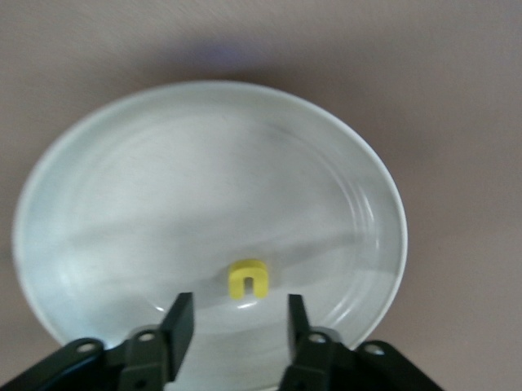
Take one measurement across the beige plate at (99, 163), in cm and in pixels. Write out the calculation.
Real size: about 18.9 cm
Opposite edges: (13, 236), (407, 236)
Size in pixels = 407 - 13 = 394 px
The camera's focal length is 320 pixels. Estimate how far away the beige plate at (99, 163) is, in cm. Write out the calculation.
Depth = focal length * real size / size in pixels = 320 * 18.9 / 394 = 15.4 cm
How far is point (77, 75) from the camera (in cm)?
14.1
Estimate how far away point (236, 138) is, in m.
0.156
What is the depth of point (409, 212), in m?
0.186
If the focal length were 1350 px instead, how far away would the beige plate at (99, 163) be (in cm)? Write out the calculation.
Depth = focal length * real size / size in pixels = 1350 * 18.9 / 394 = 64.8 cm
